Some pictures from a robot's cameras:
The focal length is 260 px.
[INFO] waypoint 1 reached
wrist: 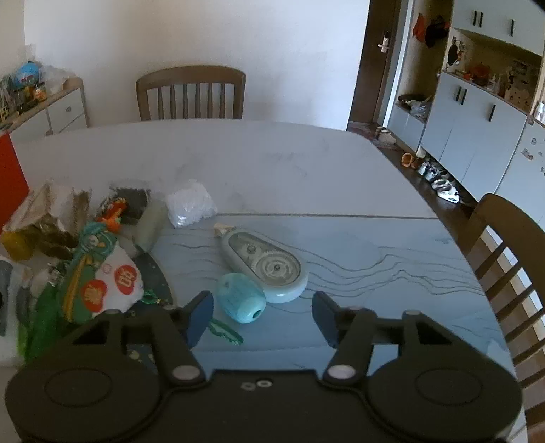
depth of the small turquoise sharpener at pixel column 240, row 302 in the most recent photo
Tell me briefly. It's roughly 6.8 inches from the lens.
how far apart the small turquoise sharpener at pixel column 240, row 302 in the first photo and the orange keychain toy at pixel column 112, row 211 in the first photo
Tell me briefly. I get 6.4 inches.
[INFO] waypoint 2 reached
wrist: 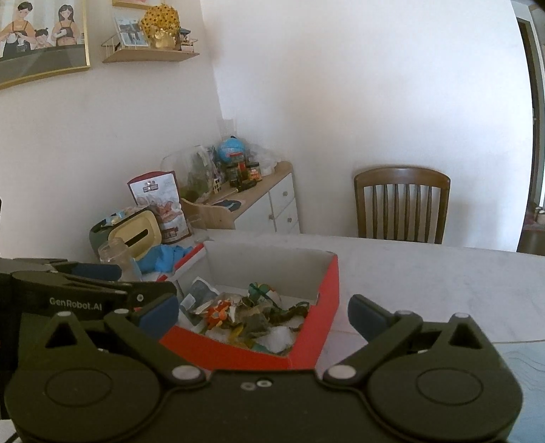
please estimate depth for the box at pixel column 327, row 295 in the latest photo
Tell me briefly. I'd say 14.3 inches.
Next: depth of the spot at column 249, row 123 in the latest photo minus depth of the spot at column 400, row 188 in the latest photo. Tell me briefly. 8.2 inches behind.
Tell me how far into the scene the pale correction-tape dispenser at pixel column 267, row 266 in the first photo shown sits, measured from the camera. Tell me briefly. I'd estimate 8.1 inches.
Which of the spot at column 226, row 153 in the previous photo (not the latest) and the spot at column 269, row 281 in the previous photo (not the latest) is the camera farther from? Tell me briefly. My answer is the spot at column 226, row 153 in the previous photo (not the latest).
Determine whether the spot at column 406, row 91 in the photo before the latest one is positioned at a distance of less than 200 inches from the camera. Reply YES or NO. YES
